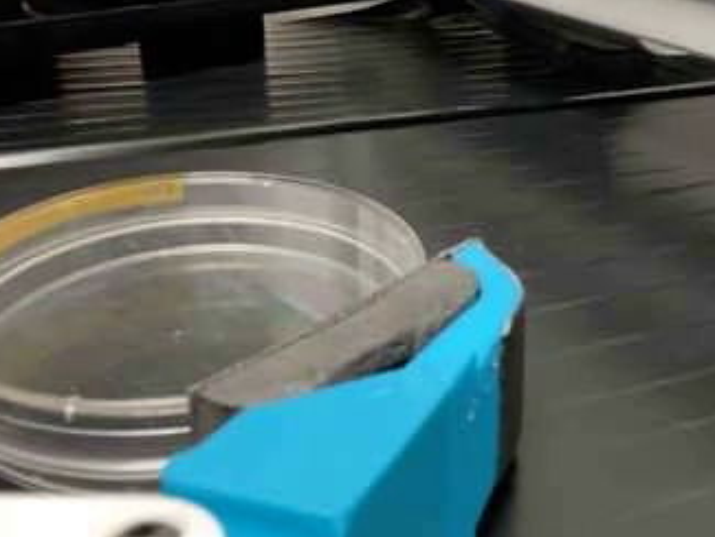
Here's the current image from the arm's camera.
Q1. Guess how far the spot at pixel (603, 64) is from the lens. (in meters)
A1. 0.416 m

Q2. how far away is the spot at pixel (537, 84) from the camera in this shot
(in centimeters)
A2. 38.9 cm

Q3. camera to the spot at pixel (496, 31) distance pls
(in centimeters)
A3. 46.7 cm

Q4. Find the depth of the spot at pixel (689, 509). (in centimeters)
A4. 16.9 cm

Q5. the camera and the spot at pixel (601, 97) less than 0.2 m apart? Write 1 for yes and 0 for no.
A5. 0

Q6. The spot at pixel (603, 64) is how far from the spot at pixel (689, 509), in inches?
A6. 11.2 in

